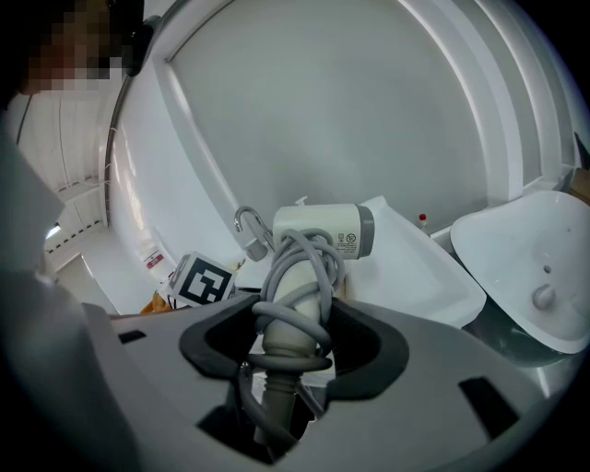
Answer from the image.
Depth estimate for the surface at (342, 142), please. 22.4 inches.
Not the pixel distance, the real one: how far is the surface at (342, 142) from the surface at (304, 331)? 28.4 inches.
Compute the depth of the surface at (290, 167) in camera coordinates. 26.6 inches.
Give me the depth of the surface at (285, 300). 3.1 inches.
